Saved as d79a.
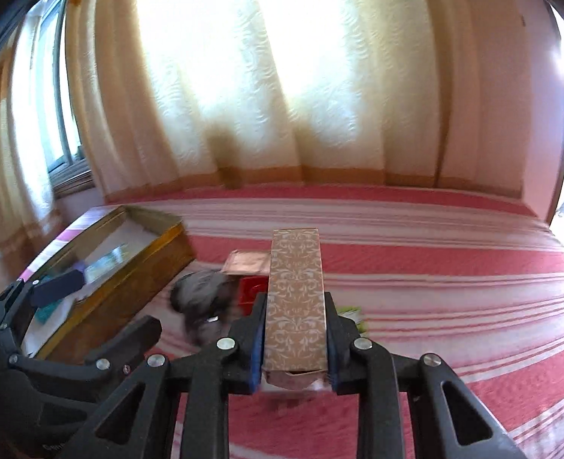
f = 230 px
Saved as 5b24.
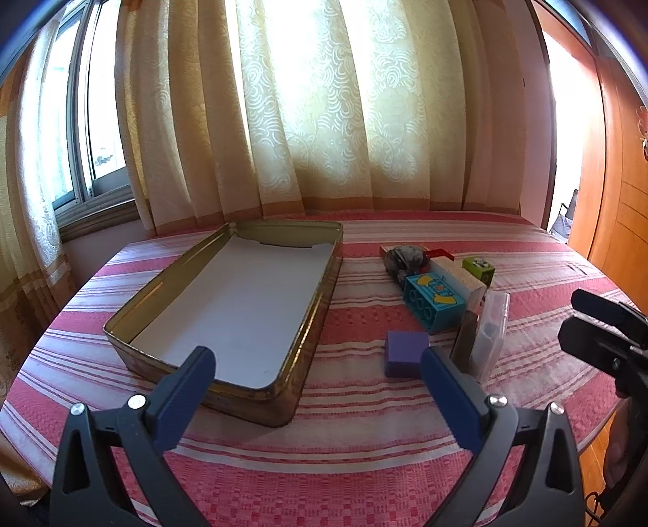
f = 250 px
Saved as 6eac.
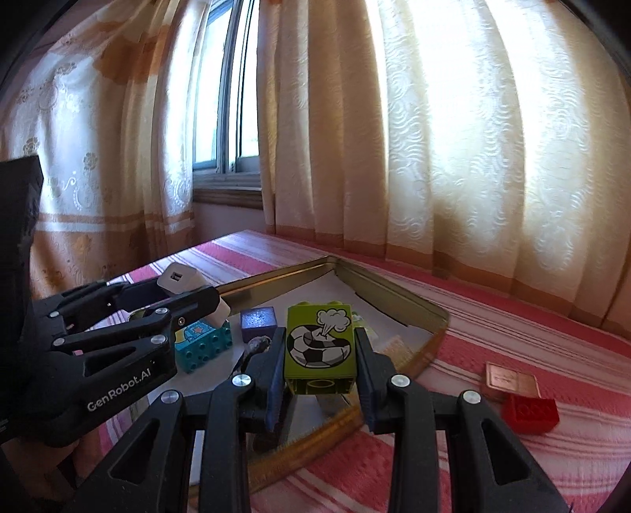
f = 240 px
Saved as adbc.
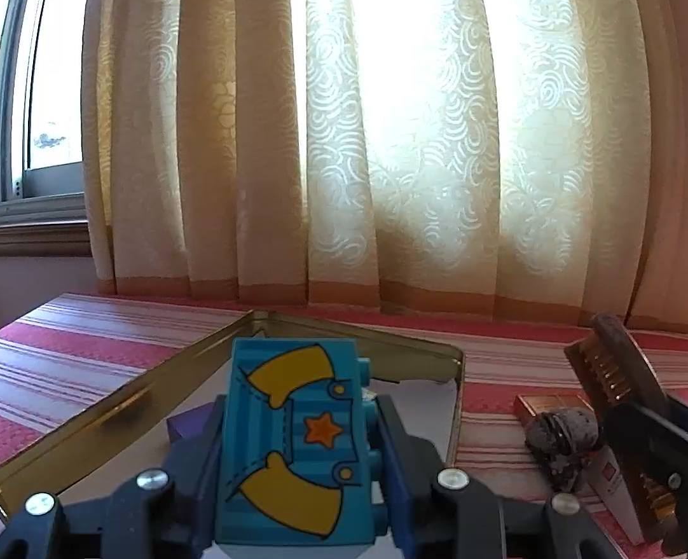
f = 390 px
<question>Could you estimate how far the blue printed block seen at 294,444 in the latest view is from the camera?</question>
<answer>Somewhere near 9.1 centimeters.</answer>
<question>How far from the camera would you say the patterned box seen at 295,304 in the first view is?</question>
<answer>It's 9.6 centimeters away.</answer>
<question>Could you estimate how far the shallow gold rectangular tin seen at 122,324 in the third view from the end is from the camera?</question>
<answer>That's 20.0 centimeters.</answer>
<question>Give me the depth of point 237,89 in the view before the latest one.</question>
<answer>Roughly 68.9 centimeters.</answer>
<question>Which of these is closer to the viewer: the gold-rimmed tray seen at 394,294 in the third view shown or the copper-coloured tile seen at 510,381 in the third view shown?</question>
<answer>Going with the copper-coloured tile.</answer>
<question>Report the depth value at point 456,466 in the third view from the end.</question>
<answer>Point 456,466 in the third view from the end sits about 11.1 centimeters away.</answer>
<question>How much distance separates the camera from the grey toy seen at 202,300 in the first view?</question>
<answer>Looks like 15.5 centimeters.</answer>
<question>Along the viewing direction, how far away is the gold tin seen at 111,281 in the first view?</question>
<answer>That's 17.2 centimeters.</answer>
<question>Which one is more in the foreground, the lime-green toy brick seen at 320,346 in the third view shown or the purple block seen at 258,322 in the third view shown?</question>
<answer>The lime-green toy brick is the nearer one.</answer>
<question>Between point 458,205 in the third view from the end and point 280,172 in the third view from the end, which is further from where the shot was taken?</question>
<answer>I'd go with point 458,205 in the third view from the end.</answer>
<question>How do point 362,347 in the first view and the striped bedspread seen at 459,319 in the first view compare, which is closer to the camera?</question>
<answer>The closer one is point 362,347 in the first view.</answer>
